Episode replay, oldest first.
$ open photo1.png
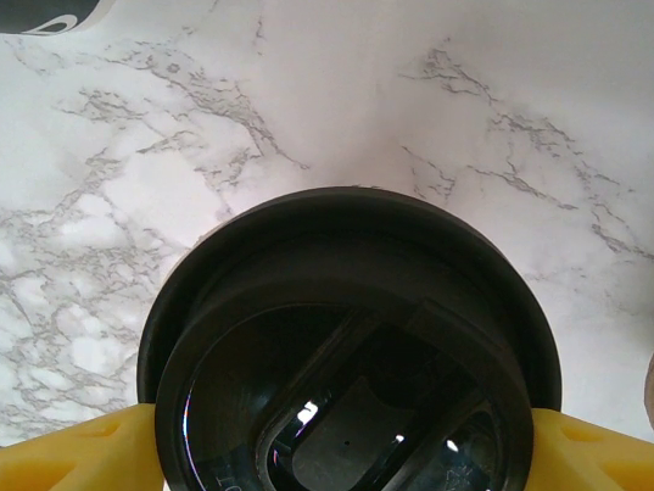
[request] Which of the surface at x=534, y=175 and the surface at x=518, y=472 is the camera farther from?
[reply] The surface at x=534, y=175.
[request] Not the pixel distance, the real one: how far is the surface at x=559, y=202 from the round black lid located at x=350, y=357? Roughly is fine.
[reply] 15 centimetres.
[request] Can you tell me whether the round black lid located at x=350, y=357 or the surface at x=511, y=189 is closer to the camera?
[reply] The round black lid located at x=350, y=357.
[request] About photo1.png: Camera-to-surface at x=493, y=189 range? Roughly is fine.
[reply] 20 centimetres.
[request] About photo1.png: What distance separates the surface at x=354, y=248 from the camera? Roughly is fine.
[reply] 8 centimetres.
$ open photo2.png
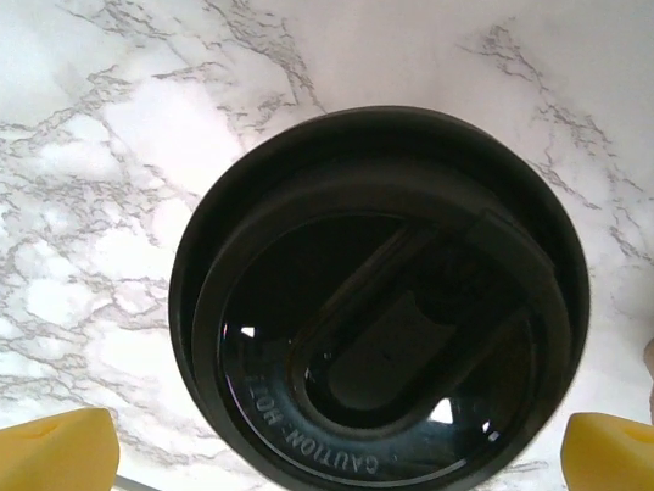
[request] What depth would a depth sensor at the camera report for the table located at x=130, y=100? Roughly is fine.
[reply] 20 centimetres.
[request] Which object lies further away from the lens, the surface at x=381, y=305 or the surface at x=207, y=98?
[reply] The surface at x=207, y=98.
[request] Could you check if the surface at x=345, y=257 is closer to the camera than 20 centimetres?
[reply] Yes.
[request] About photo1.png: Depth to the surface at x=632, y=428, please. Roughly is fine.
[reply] 21 centimetres.
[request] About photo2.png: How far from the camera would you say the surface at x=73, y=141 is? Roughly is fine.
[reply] 20 centimetres.
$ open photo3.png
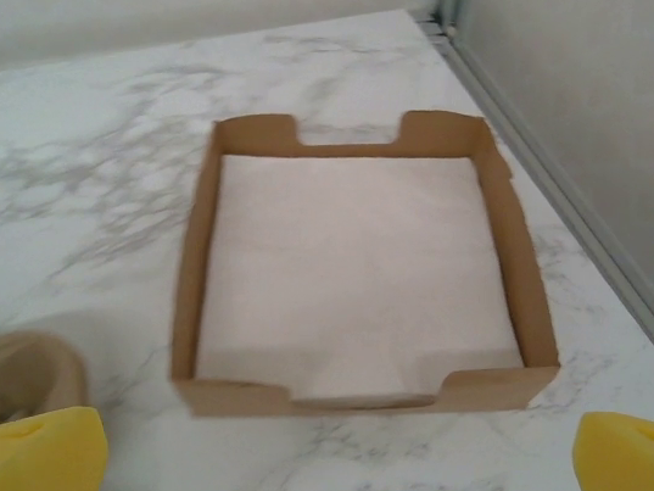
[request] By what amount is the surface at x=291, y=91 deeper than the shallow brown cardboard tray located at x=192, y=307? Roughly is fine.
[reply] 17 centimetres.
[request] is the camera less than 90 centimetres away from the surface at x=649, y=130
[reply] Yes.
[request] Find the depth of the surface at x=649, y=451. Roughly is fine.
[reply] 7 centimetres.
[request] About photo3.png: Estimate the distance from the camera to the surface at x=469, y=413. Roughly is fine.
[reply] 29 centimetres.
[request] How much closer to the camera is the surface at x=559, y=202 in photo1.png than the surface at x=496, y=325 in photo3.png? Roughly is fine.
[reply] 11 centimetres.
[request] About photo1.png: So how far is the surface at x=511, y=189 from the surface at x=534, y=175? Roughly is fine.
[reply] 1 centimetre.
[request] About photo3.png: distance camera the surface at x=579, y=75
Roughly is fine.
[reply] 42 centimetres.
